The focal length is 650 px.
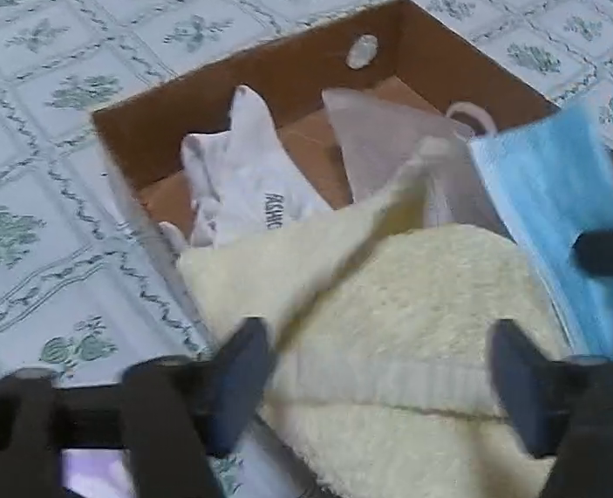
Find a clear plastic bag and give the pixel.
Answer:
[393, 137]

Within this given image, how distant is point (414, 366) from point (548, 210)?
0.10 metres

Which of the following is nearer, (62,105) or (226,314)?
(226,314)

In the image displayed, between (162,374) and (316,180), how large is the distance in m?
0.29

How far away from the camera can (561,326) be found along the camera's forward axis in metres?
0.24

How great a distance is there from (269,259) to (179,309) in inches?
4.69

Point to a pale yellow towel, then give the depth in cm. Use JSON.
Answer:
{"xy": [402, 311], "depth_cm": 21.4}

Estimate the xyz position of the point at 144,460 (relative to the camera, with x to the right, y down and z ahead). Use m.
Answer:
(-0.020, 0.025, 0.074)

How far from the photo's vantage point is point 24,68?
0.44 m

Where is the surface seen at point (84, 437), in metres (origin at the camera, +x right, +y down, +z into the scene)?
(-0.033, 0.028, 0.089)

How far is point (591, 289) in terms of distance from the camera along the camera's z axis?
10.12 inches

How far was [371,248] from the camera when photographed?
222mm

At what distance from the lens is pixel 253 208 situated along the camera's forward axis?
12.35 inches

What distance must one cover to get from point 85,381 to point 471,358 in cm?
18.3

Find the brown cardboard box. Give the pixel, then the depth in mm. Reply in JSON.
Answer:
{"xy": [402, 32], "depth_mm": 414}

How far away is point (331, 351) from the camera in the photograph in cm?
20.6

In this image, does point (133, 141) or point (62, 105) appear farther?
point (62, 105)

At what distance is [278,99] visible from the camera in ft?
1.27

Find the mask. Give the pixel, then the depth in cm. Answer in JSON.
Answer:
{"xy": [570, 227], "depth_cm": 25.8}

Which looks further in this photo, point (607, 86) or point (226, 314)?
point (607, 86)

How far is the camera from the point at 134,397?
88mm
